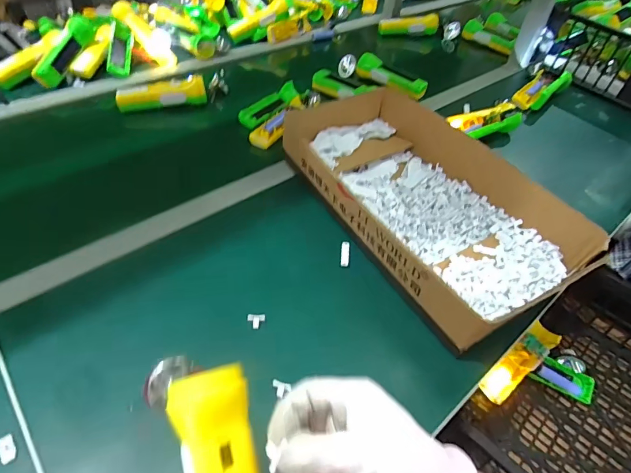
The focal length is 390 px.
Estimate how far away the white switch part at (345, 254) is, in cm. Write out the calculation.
Endpoints: (345, 241), (344, 267)
Actual span ≈ 3.6 cm
Apparent span = √((345 - 344)² + (267 - 241)²) = 26 px
Depth = focal length · actual span / apparent span = 390 · 3.6 / 26 = 54.0 cm
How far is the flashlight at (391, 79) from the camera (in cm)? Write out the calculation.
Endpoints: (357, 61), (426, 89)
Actual span ≈ 16.8 cm
Apparent span = √((426 - 357)² + (89 - 61)²) = 74 px
Depth = focal length · actual span / apparent span = 390 · 16.8 / 74 = 88.5 cm
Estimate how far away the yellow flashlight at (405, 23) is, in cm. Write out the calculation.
Endpoints: (378, 31), (439, 23)
Actual span ≈ 17.6 cm
Apparent span = √((439 - 378)² + (31 - 23)²) = 62 px
Depth = focal length · actual span / apparent span = 390 · 17.6 / 62 = 110.7 cm
